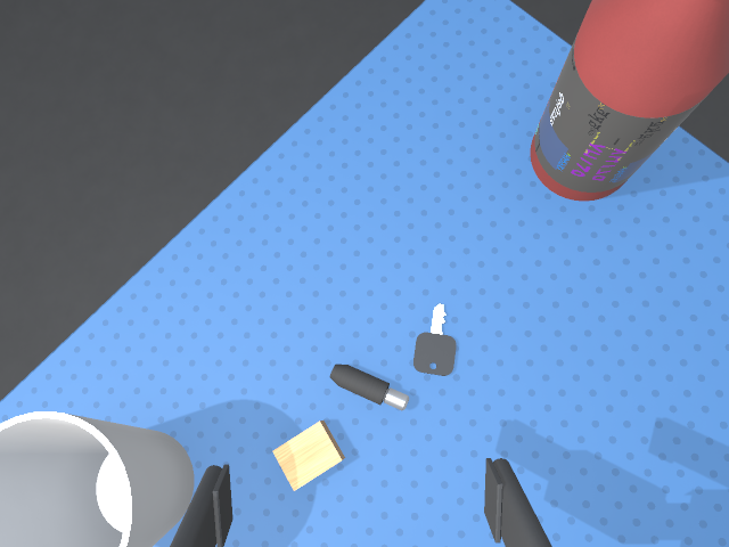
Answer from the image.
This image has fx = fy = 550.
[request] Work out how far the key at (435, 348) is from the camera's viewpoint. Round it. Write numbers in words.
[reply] Thirty-three centimetres.
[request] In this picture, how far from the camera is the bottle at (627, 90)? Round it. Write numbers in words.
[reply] Twenty-three centimetres.
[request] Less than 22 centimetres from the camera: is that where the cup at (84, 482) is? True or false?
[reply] False.
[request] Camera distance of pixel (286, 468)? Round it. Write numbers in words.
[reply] Thirty-one centimetres.
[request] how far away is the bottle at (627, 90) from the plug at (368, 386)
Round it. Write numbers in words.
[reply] Twenty centimetres.
